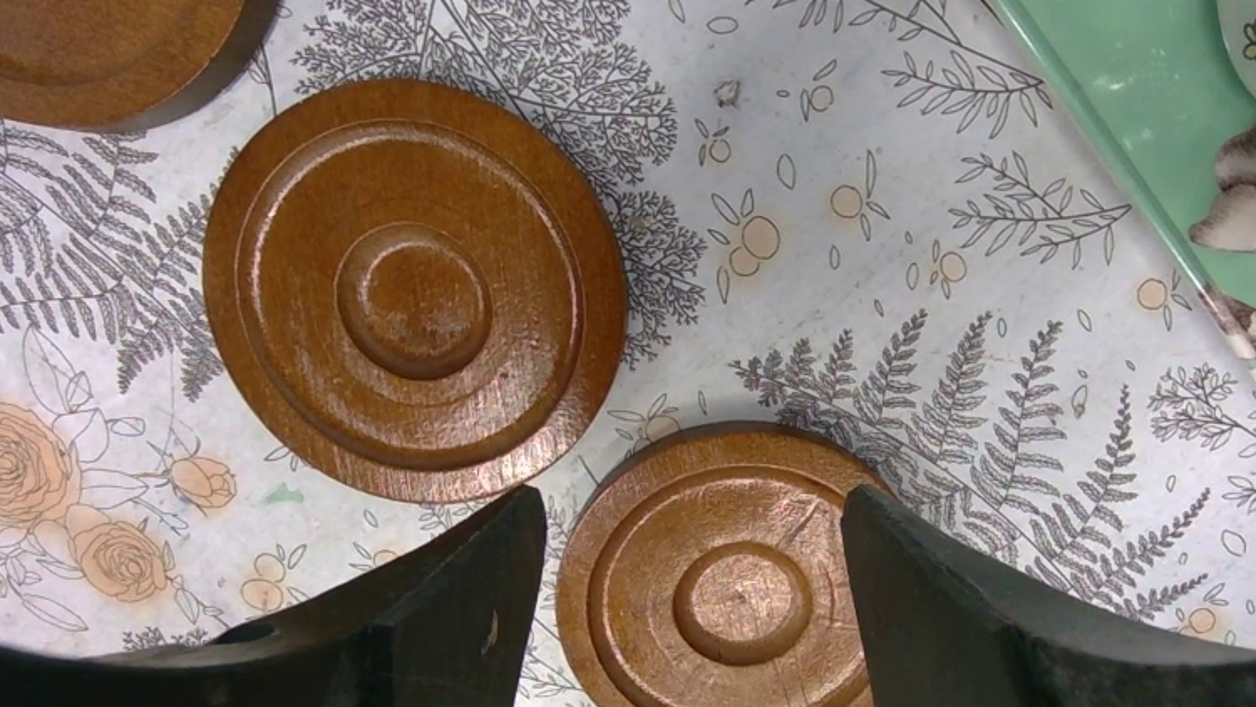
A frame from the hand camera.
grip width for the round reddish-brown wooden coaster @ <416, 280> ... 11 centimeters
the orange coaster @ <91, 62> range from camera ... 17 centimeters
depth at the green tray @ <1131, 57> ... 18 centimeters
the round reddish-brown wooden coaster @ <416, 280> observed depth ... 19 centimeters
